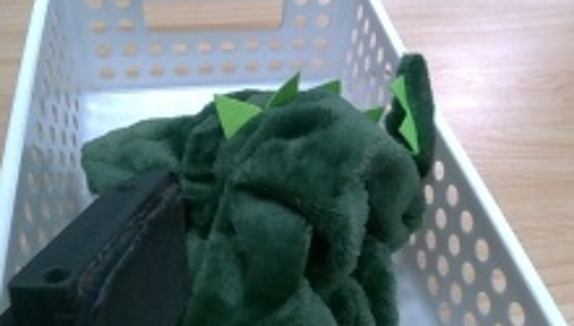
Q1. Of the basket at <510, 288> and point <543, 217>, which sits deeper in the scene? Answer in a sentence.
A1. My answer is point <543, 217>.

Q2. Given point <374, 16> and the plush toy at <301, 209>, return the one farther from the camera. Answer in a sentence.
A2. Point <374, 16> is the more distant one.

Q3. is the camera less than 470 mm away from point <504, 324>
A3. yes

Q4. Quick one: depth of point <118, 280> (mm)? Tell me briefly.
A4. Roughly 73 mm.

